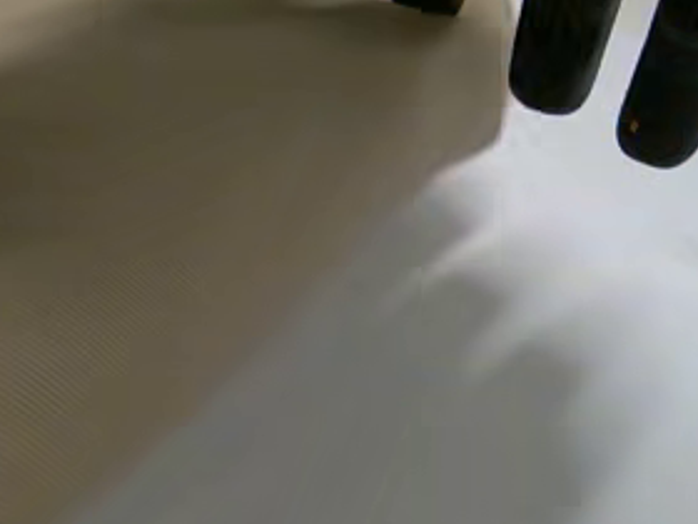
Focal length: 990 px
* **range to pixel [504, 462]:** 0.169 metres
* **measured depth of pixel [567, 255]:** 0.240 metres
* **lens-to-pixel [382, 330] distance:** 0.188 metres
